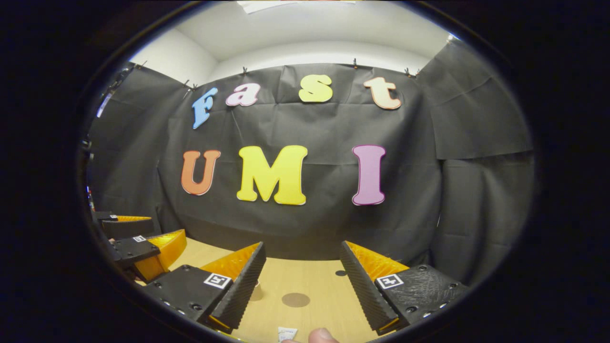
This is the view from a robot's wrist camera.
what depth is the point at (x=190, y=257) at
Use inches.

Around 19.0 inches

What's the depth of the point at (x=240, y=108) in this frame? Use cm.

Around 81.5 centimeters

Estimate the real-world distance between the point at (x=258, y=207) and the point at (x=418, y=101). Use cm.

Around 116.6 centimeters

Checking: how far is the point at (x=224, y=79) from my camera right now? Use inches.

Around 33.3 inches

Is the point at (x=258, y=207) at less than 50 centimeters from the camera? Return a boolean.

False

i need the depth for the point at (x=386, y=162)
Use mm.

Around 668 millimeters

